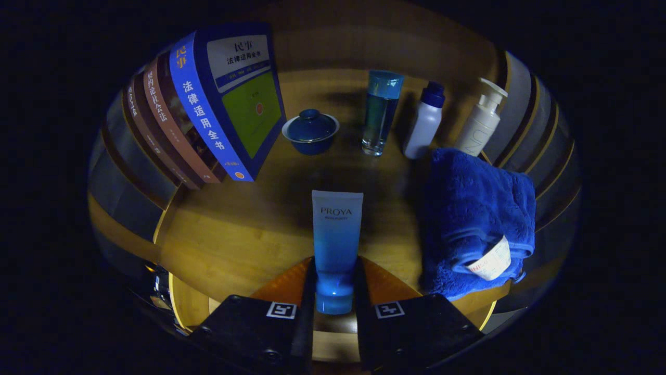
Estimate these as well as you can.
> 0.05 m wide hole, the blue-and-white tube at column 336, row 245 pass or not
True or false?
True
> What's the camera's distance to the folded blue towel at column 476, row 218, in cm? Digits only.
9
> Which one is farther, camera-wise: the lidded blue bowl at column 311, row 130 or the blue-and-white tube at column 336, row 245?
lidded blue bowl
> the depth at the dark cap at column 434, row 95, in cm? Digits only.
14
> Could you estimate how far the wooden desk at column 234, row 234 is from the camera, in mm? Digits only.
166
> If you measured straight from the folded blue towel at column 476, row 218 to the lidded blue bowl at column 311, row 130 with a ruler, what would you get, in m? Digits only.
0.20
